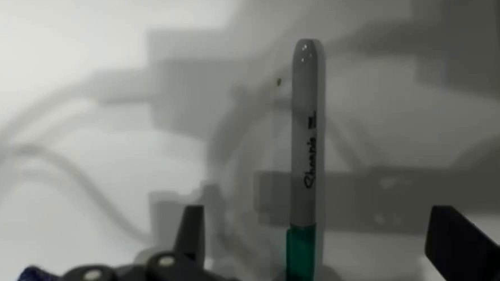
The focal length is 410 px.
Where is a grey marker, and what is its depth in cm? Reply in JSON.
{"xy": [305, 66], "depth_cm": 17.9}
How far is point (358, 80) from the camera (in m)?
0.18
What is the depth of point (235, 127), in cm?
19.0
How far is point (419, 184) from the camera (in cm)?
20.8
